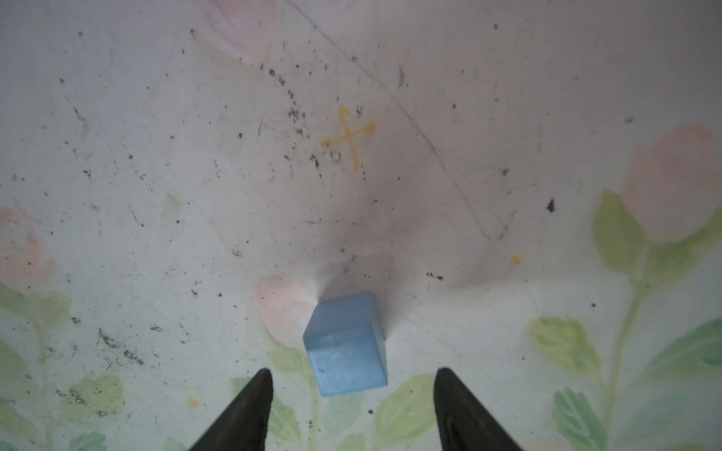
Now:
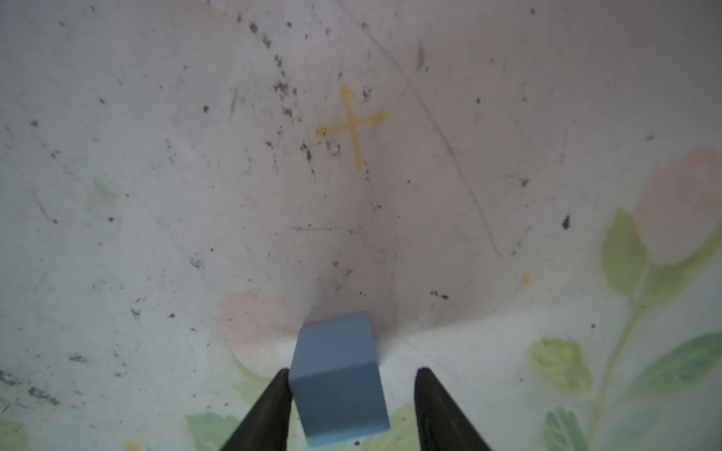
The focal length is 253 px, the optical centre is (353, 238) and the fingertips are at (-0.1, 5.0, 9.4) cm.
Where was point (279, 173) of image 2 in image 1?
[295, 179]
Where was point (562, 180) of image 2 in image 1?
[541, 167]
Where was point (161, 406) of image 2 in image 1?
[213, 369]
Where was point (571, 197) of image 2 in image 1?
[552, 182]
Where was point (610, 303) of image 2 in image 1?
[609, 282]
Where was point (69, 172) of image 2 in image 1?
[151, 189]
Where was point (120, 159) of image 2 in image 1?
[183, 177]
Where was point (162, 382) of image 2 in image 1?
[213, 349]
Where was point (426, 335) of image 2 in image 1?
[426, 313]
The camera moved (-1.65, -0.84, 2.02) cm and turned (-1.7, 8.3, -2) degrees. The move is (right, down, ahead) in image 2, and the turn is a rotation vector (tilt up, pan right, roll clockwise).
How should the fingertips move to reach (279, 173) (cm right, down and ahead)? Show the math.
In image 1: (295, 179)
Lens distortion: small
Without the rotation = (295, 179) rotated by (1.7, -8.3, 2) degrees = (257, 165)
Shift in x = 257 - 279 = -22 px
Pixels from centre = 257 - 353 = -96 px
Depth = (focal length * move right - pixels from centre * move ahead) / shift = (253 * (-1.65) - (-96) * 2.02) / (-22) = (-417.45 - (-193.92)) / (-22) = -223.53 / (-22) = 10.2 cm
Right of the camera ≈ -3.0 cm
Down from the camera ≈ -2.4 cm
From the fingertips = (right, down, depth) - fingertips = (-3.0, -2.4, 10.2) - (-0.1, 5.0, 9.4) = (-2.9, -7.4, 0.8) cm
If I closed now, would that point be between the fingertips? no
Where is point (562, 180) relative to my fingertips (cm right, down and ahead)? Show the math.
In image 1: (541, 167)
Lens distortion: small
Without the rotation = (541, 167) rotated by (1.7, -8.3, 2) degrees = (493, 171)
Shift in x = 493 - 562 = -69 px
Pixels from centre = 493 - 353 = 140 px
Depth = (focal length * move right - pixels from centre * move ahead) / shift = (253 * (-1.65) - 140 * 2.02) / (-69) = (-417.45 - 282.8) / (-69) = -700.25 / (-69) = 10.1 cm
Right of the camera = (x - centre x) * depth / focal length = (562 - 353) * 10.1 / 253 = 8.3 cm
Down from the camera = (y - centre y) * depth / focal length = (180 - 238) * 10.1 / 253 = -2.3 cm
From the fingertips = (right, down, depth) - fingertips = (8.3, -2.3, 10.1) - (-0.1, 5.0, 9.4) = (8.4, -7.3, 0.7) cm
If I closed now, would that point be between the fingertips? no
